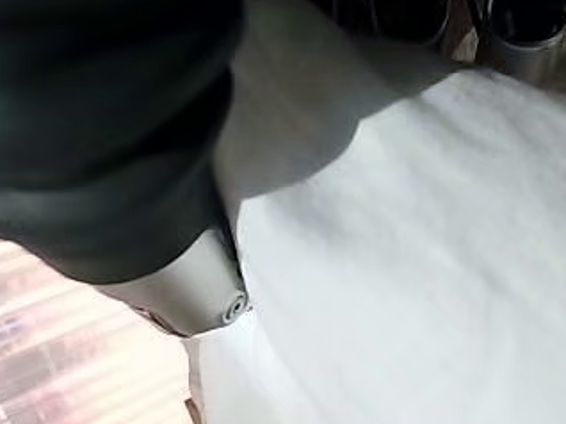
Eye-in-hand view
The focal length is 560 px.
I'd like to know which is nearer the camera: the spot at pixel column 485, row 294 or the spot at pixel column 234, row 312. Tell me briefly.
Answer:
The spot at pixel column 485, row 294, I think.
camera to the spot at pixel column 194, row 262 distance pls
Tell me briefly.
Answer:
Estimated at 8.0 cm.
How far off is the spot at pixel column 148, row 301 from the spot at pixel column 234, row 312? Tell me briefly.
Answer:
Close to 1.7 cm.
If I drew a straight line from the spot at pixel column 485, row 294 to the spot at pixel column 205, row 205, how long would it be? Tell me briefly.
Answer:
Close to 4.0 cm.
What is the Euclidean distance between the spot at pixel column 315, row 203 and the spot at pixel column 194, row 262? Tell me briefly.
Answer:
Best guess: 1.9 cm.
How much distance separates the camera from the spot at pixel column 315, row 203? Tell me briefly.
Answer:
Around 7.6 cm.
